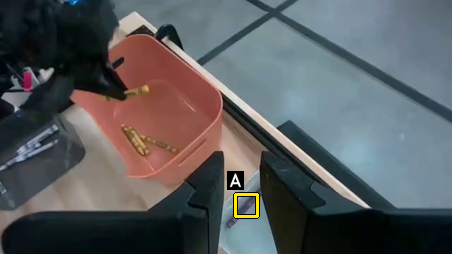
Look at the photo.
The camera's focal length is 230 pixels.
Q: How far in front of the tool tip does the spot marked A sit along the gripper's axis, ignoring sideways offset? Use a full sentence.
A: The forward distance from the fingertips along the tool axis to the spot marked A is 20.8 centimetres.
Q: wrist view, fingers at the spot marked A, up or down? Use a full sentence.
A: As shown by the wrist cam, the gripper reaches the spot marked A in aim by moving down.
